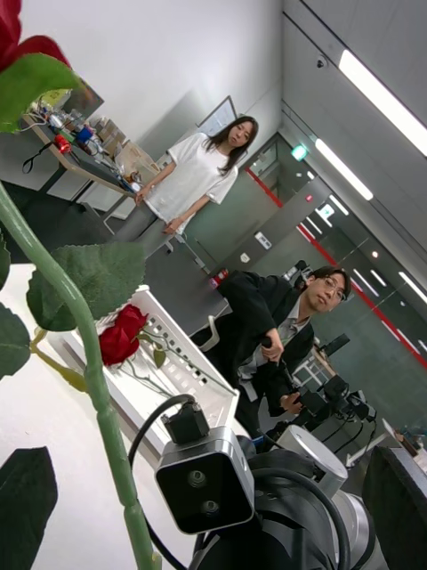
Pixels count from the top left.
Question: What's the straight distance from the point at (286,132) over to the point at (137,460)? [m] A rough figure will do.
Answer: They're about 5.8 m apart.

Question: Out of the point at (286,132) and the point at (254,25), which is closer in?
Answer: The point at (254,25) is in front.

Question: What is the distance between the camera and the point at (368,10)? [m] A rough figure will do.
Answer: Maybe 2.5 m.

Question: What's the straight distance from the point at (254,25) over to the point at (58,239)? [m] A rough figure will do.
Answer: approx 2.6 m

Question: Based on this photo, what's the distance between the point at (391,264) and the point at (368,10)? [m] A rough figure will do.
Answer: The distance is about 3.5 m.

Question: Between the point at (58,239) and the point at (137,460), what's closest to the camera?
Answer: I'd say the point at (137,460).

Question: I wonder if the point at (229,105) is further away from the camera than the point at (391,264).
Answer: No

